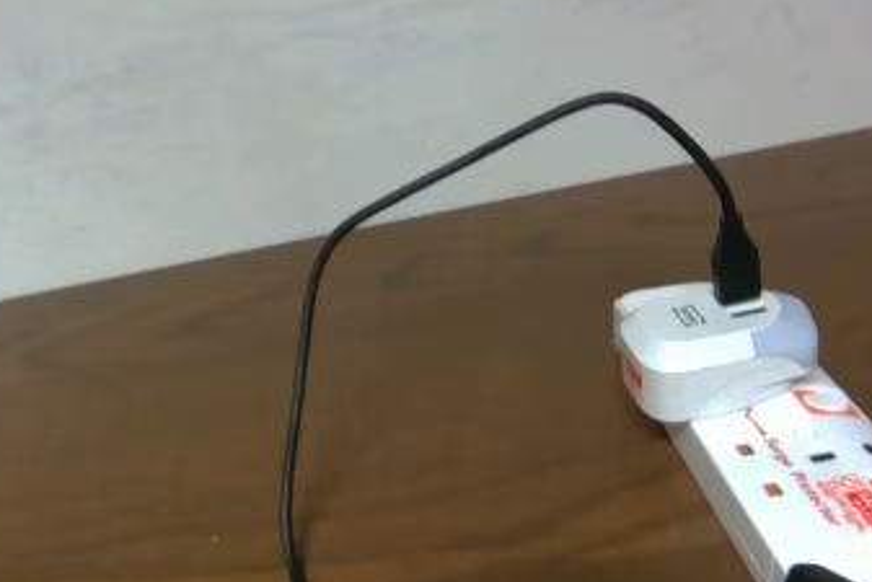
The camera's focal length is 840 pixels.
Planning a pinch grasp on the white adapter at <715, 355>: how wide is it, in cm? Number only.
5.1

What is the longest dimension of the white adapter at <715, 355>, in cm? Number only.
7.1

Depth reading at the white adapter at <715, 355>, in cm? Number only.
31.5

